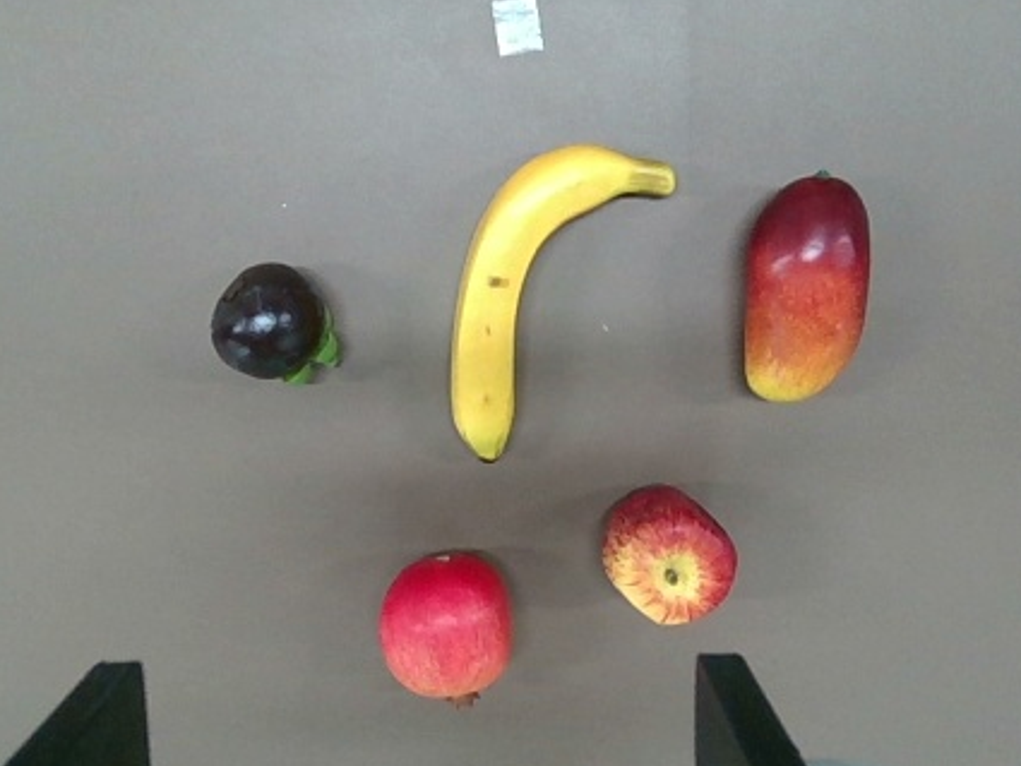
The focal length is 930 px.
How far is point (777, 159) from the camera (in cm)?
51.1
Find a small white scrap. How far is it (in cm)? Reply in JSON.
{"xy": [517, 27], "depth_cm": 50.3}
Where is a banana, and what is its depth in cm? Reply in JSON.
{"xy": [565, 183], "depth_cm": 48.9}
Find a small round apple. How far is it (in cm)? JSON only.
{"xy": [666, 555], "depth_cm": 48.8}
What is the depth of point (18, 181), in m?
0.528
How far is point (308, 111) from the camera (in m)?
0.515
